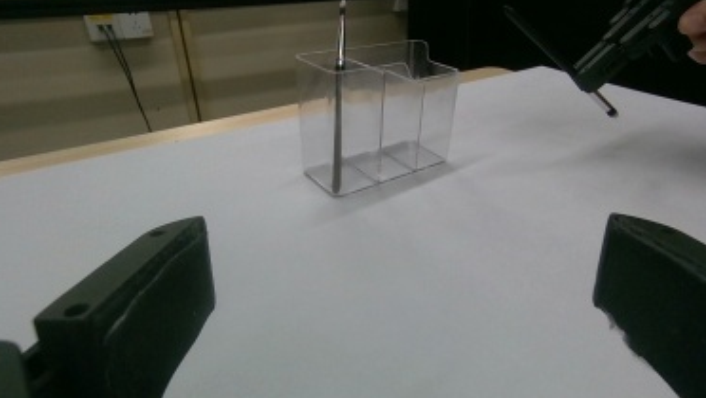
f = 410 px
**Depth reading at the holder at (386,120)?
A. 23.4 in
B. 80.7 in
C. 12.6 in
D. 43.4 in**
C

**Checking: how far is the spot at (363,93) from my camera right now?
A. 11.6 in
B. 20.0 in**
A

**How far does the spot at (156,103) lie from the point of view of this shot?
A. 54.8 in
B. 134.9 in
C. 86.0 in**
A

